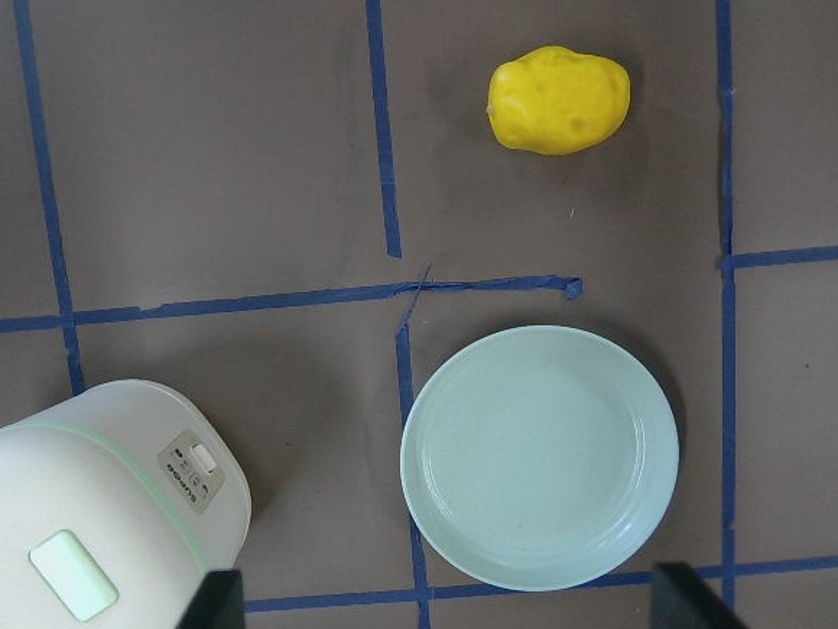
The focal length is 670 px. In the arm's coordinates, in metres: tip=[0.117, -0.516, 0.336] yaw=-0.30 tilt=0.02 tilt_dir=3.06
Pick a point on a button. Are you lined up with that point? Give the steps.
Button: at (198, 450)
Going straight down, the gripper lands at: (422, 371)
Offset right in the image ≈ -0.146 m
Offset up in the image ≈ -0.038 m
Image right, in the arm's axes = (cos(yaw), sin(yaw)) = (cos(-0.30), sin(-0.30)) = (0.955, -0.296)
Image up, in the arm's axes = (-sin(yaw), cos(yaw)) = (0.296, 0.955)
Move = offset right × image right + offset up × image up = -0.146 × (0.955, -0.296) + (-0.038) × (0.296, 0.955) = (-0.151, 0.007) m
Target = tip + move = (0.117, -0.516) + (-0.151, 0.007) = (-0.034, -0.509) m
Length of the move = √((-0.151)² + 0.007²) = 0.151 m
Lined up (within 0.02 m)? 0.151 ≥ 0.02, so no
